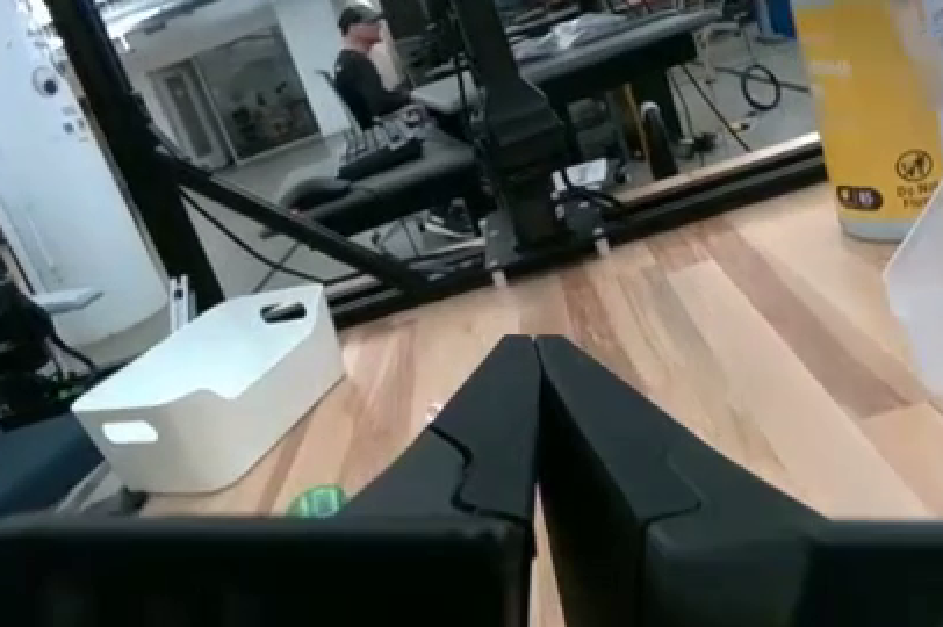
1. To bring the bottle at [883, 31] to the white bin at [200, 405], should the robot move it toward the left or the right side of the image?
Left
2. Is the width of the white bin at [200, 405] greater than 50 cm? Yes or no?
No
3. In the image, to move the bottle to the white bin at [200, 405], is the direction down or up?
Down
